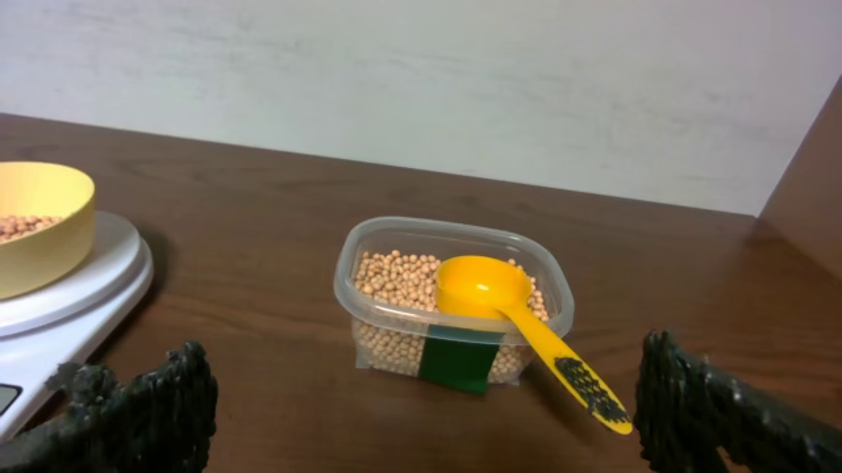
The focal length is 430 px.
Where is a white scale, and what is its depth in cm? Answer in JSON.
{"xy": [59, 319], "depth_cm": 26.8}
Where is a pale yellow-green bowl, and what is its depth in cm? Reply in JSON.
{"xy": [45, 189], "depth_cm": 31.3}
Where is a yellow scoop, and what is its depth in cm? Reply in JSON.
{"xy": [483, 289], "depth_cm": 28.6}
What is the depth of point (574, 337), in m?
0.358
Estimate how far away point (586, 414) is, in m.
0.293
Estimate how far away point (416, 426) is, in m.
0.268
